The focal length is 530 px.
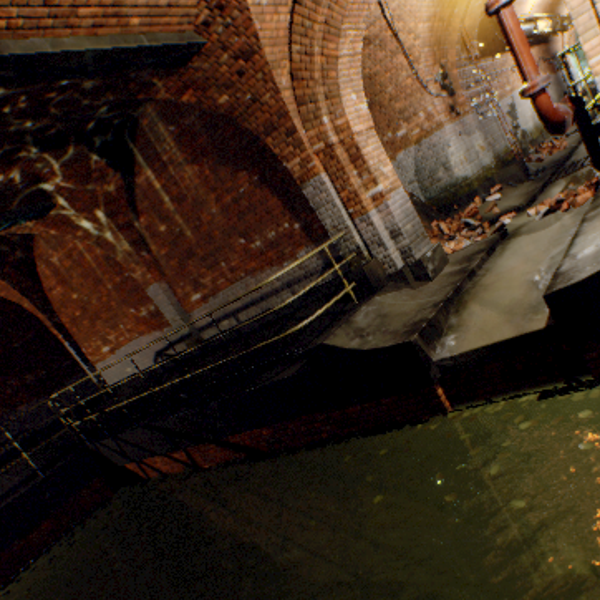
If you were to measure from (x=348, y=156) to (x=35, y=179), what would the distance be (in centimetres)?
551

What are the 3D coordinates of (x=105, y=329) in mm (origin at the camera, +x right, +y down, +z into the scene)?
(-4767, 832, 14194)

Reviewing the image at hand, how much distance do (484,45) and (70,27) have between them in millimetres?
12717

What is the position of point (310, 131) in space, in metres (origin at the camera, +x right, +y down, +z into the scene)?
(0.23, -2.48, 8.43)

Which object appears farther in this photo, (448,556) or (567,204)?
(567,204)

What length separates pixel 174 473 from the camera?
10924 mm

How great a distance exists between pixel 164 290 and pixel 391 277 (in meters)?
5.52

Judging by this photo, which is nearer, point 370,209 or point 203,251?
point 370,209

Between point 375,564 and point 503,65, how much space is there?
15.3 meters

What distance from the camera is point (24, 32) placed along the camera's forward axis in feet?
19.0

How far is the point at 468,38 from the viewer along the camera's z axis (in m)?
14.4

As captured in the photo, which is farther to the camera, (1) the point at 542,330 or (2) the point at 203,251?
(2) the point at 203,251

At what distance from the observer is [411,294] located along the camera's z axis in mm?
8046

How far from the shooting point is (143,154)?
426 inches

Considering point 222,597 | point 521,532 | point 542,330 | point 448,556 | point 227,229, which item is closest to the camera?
point 542,330

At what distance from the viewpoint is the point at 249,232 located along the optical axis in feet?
33.3

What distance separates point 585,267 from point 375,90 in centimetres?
895

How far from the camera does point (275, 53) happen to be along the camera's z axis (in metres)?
7.94

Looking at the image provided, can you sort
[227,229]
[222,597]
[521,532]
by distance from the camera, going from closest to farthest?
[521,532], [227,229], [222,597]

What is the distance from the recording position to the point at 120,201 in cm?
1147

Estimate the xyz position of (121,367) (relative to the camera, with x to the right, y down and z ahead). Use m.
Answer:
(-4.55, 1.85, 14.59)

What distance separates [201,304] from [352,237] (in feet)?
14.3

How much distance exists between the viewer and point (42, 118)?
855 centimetres
